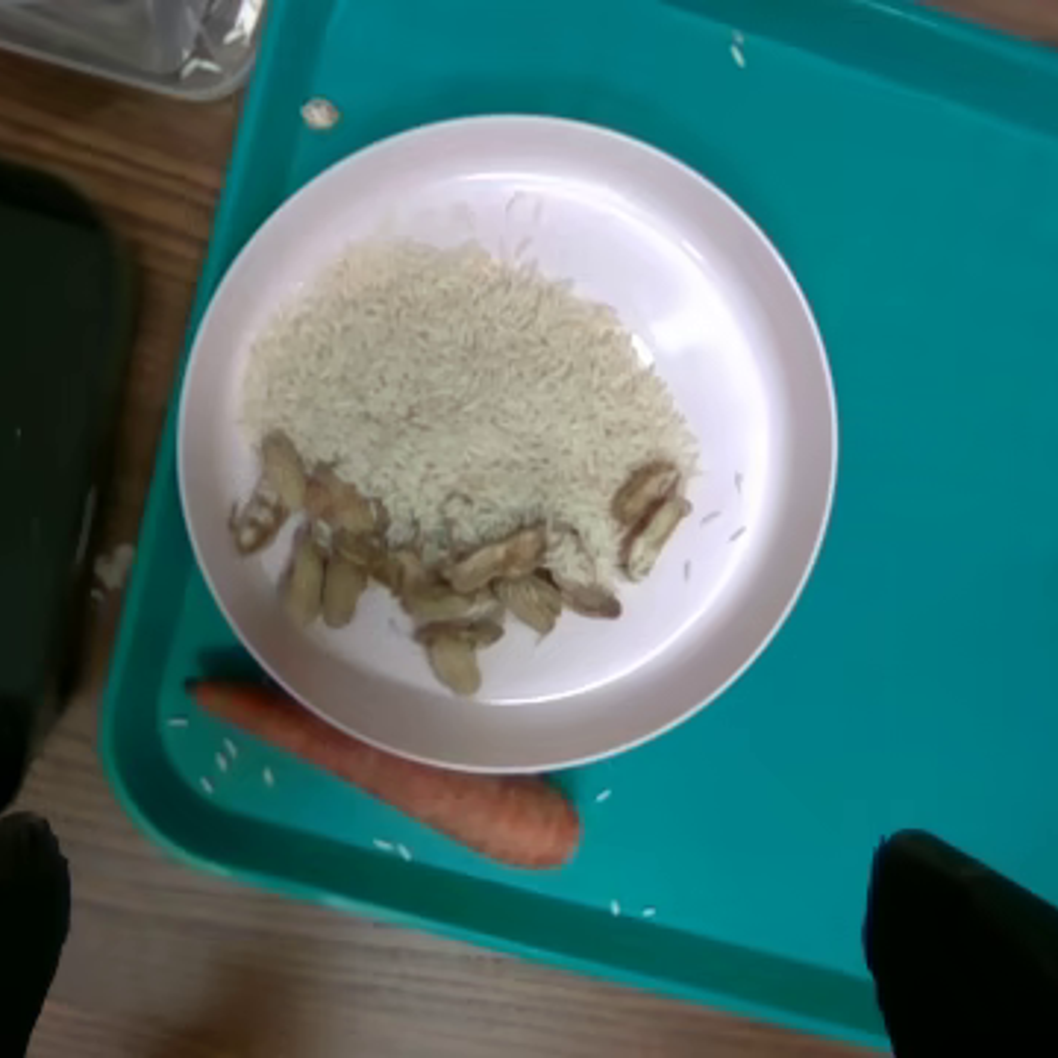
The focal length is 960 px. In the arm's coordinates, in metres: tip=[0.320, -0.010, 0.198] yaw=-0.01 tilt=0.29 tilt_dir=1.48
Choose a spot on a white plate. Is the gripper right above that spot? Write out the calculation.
White plate: pixel (548, 189)
Going straight down, the gripper lands at: (452, 538)
Gap right in the image: about 0.026 m
Gap up in the image: about 0.100 m
Image right, in the arm's axes = (cos(yaw), sin(yaw)) = (cos(-0.01), sin(-0.01)) = (1.000, -0.010)
Image up, in the arm's axes = (-sin(yaw), cos(yaw)) = (0.010, 1.000)
Move = gap right * image right + gap up * image up = 0.026 * (1.000, -0.010) + 0.100 * (0.010, 1.000) = (0.027, 0.100) m
New position = tip + move = (0.320, -0.010) + (0.027, 0.100) = (0.347, 0.090) m
Distance to move = sqrt(0.027^2 + 0.100^2) = 0.104 m
Lined up (within 0.02 m)? 0.104 >= 0.02, so no
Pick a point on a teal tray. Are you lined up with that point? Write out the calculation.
Teal tray: pixel (1044, 224)
Going straight down, the gripper lands at: (452, 538)
Gap right in the image: about 0.173 m
Gap up in the image: about 0.094 m
Image right, in the arm's axes = (cos(yaw), sin(yaw)) = (cos(-0.01), sin(-0.01)) = (1.000, -0.010)
Image up, in the arm's axes = (-sin(yaw), cos(yaw)) = (0.010, 1.000)
Move = gap right * image right + gap up * image up = 0.173 * (1.000, -0.010) + 0.094 * (0.010, 1.000) = (0.174, 0.092) m
New position = tip + move = (0.320, -0.010) + (0.174, 0.092) = (0.494, 0.082) m
Distance to move = sqrt(0.174^2 + 0.092^2) = 0.197 m
Lined up (within 0.02 m)? 0.197 >= 0.02, so no
